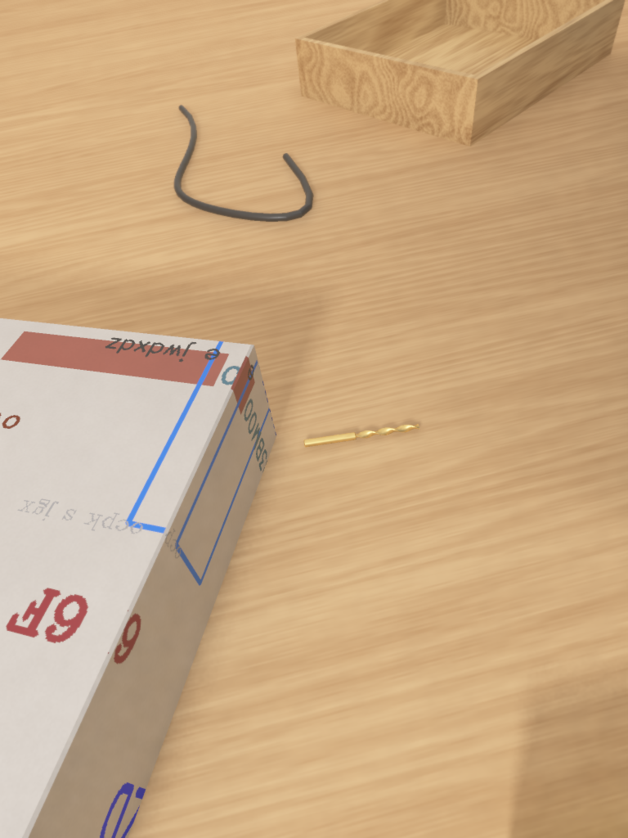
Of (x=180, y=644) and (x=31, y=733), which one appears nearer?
(x=31, y=733)

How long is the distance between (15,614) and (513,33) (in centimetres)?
60.0

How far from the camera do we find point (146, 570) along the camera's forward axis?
144mm

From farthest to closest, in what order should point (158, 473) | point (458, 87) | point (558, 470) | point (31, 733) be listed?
point (458, 87)
point (558, 470)
point (158, 473)
point (31, 733)

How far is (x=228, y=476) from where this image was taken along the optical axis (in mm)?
190

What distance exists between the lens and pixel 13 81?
57.4 centimetres

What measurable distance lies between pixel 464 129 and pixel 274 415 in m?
0.268

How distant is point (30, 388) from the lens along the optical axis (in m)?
0.193

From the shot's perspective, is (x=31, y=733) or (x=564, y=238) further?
(x=564, y=238)

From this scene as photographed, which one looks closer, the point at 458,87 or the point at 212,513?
the point at 212,513

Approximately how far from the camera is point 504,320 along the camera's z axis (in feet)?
0.886

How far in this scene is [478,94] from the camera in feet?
1.188

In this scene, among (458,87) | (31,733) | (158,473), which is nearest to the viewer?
(31,733)

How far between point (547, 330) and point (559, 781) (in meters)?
0.185

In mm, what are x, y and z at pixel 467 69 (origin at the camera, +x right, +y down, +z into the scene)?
(129, -294, 465)

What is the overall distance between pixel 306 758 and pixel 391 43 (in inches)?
22.35

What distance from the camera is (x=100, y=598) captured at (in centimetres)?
14.0

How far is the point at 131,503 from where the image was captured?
0.158 meters

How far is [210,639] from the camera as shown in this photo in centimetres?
18.5

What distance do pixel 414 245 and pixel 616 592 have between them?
21.1cm

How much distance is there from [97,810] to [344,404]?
6.48 inches

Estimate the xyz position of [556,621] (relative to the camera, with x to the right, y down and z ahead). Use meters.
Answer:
(0.078, 0.065, 0.178)

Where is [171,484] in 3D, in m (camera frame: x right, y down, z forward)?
(-0.042, 0.019, 0.161)
